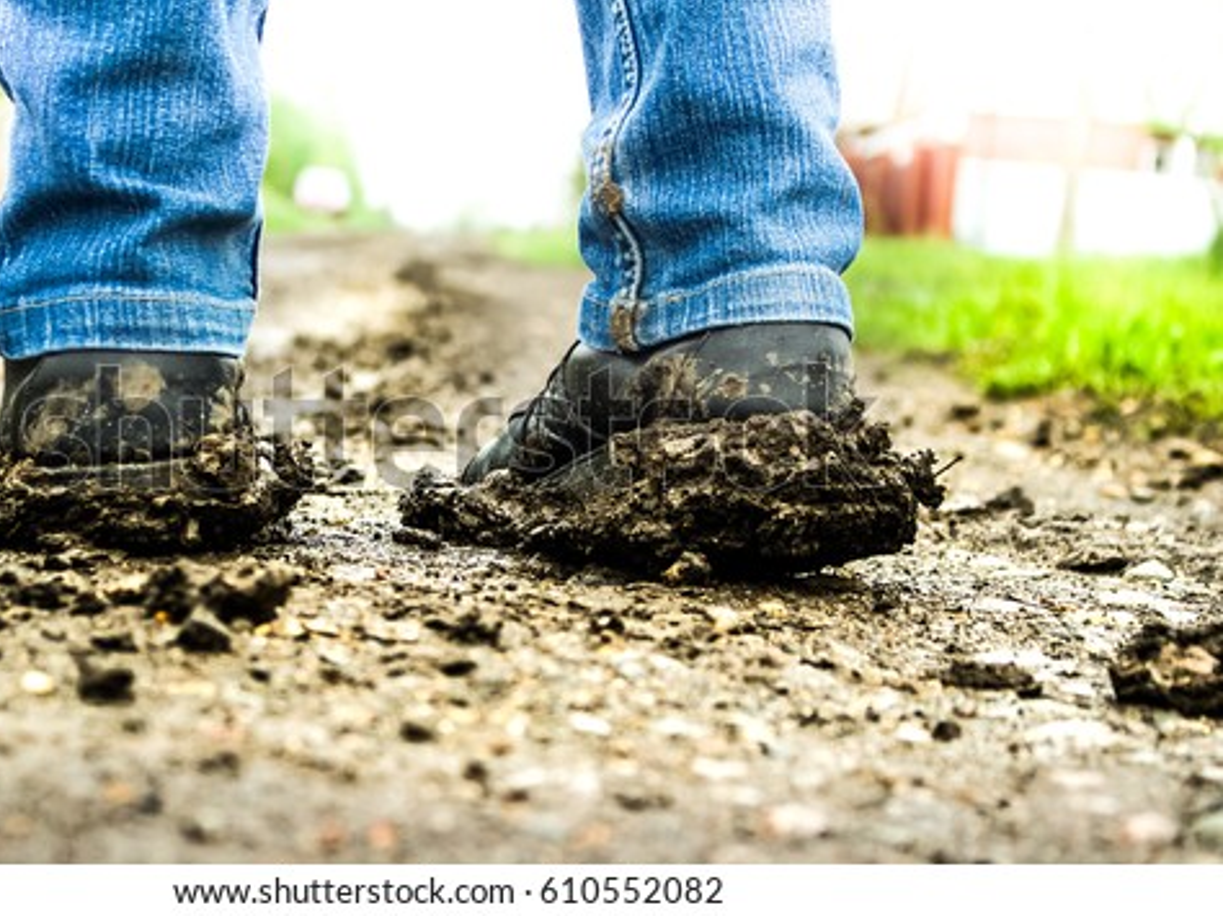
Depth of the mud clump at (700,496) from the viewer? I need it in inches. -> About 33.5 inches.
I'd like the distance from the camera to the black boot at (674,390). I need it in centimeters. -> About 87.8 centimeters.
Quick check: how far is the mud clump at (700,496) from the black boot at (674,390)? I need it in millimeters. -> About 51 millimeters.
